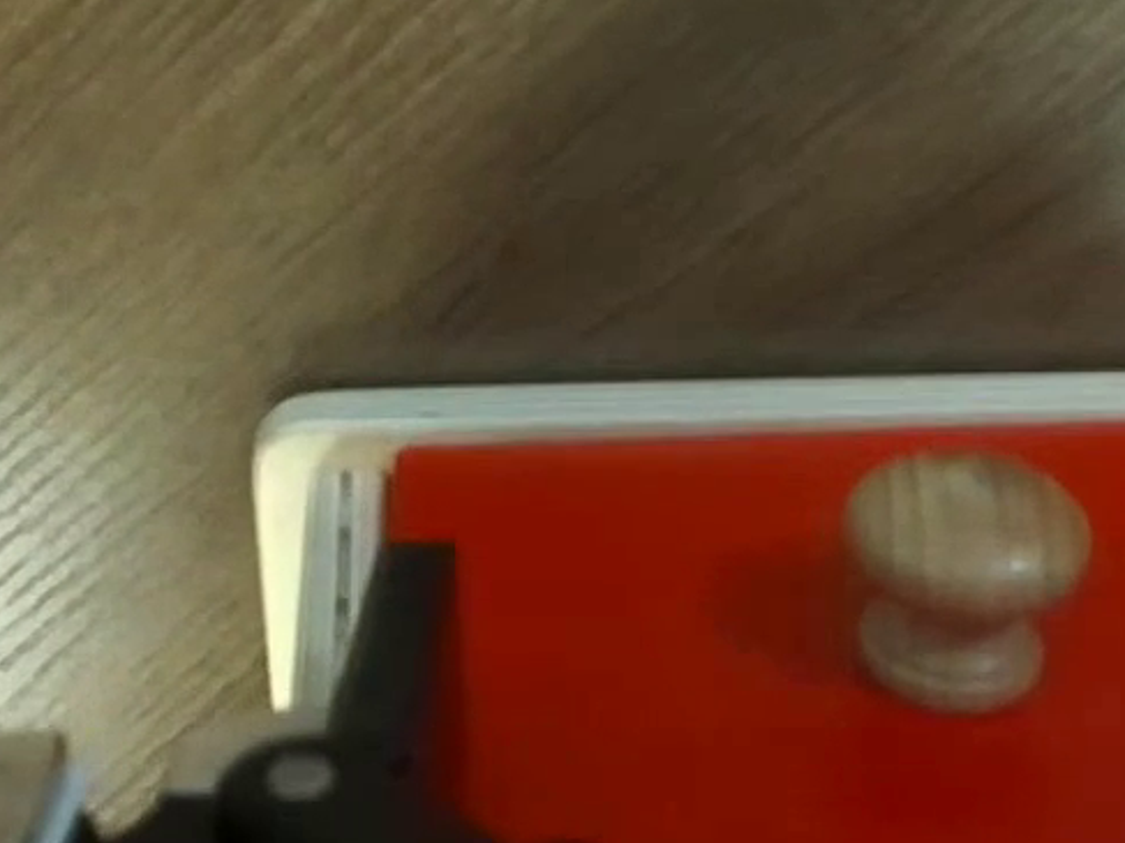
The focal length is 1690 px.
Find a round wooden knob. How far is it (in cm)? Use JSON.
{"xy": [964, 525], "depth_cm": 15.7}
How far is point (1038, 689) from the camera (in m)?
0.166
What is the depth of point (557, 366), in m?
0.213
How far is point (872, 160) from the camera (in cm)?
20.2
